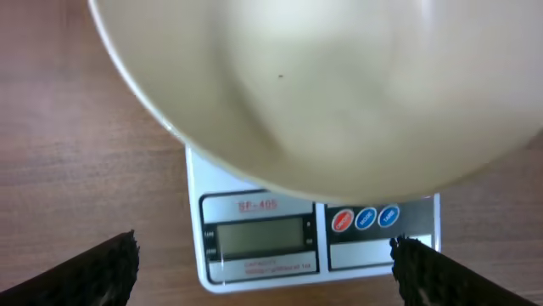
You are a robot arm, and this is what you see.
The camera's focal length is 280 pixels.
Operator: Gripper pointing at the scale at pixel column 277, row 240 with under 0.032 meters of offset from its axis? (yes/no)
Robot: No.
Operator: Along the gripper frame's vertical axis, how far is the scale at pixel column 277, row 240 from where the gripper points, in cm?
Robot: It's 4.8 centimeters down.
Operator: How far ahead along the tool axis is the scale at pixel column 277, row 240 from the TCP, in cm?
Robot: Around 5.5 centimeters to go.
